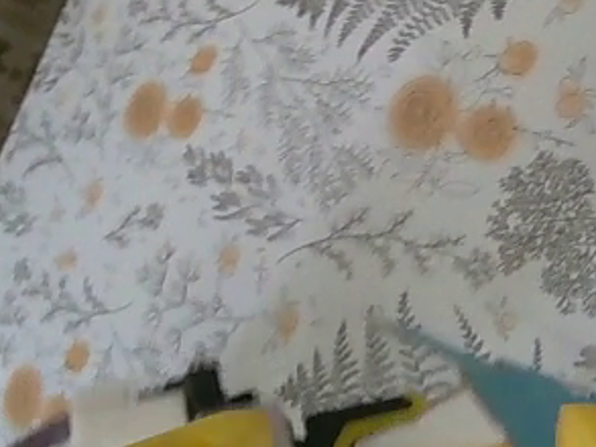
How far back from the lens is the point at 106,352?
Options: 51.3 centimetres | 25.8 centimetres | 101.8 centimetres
51.3 centimetres
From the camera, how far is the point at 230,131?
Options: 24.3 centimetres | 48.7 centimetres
48.7 centimetres
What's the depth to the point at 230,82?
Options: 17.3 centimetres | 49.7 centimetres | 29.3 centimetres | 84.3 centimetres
49.7 centimetres
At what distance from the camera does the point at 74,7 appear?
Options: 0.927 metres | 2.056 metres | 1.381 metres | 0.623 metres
0.623 metres
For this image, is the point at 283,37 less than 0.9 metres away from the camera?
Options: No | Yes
Yes
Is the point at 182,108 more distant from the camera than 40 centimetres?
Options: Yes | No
Yes
